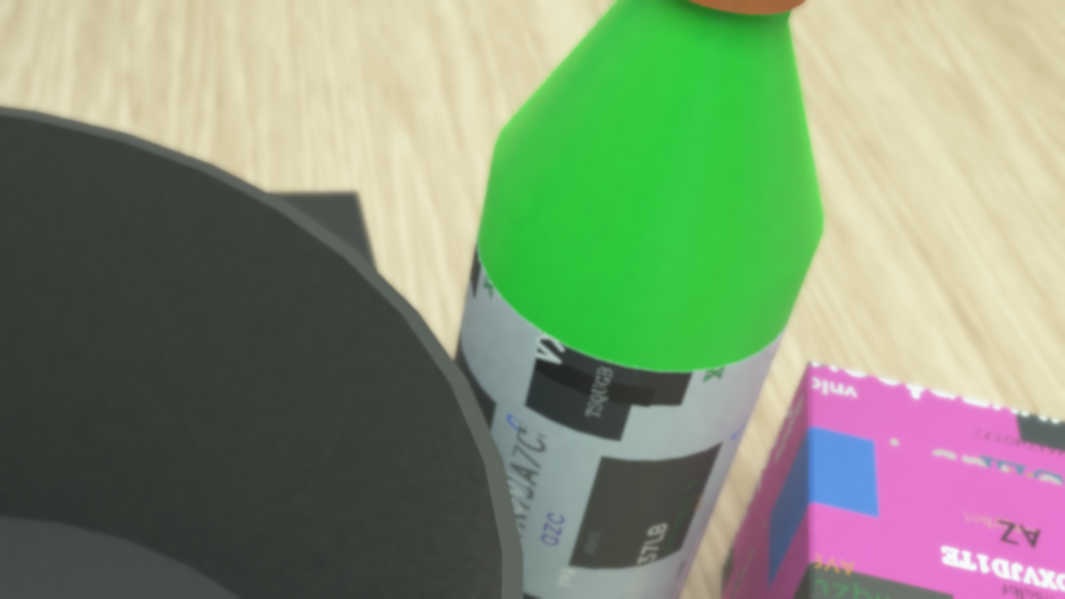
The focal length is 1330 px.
The range from the camera to pixel x=194, y=438 is 28.2 centimetres.
Along the camera's viewing axis, pixel x=700, y=346 is 22.7 centimetres out.
Relative to the camera, pixel x=694, y=596 sits at a depth of 33.3 centimetres.
